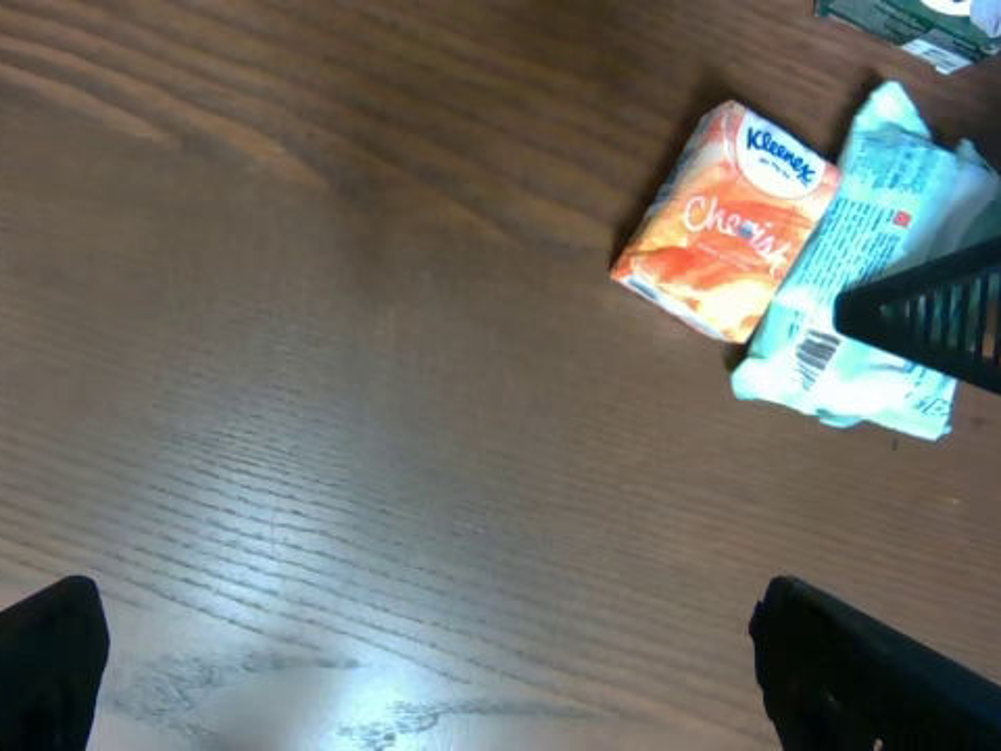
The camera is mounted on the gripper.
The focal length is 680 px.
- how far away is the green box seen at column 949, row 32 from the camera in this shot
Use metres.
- 0.248 metres
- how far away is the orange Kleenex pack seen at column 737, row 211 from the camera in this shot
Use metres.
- 0.241 metres
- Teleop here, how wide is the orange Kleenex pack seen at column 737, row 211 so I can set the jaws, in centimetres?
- 5.4 centimetres
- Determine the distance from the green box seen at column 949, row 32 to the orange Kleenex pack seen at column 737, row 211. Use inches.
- 4.2 inches
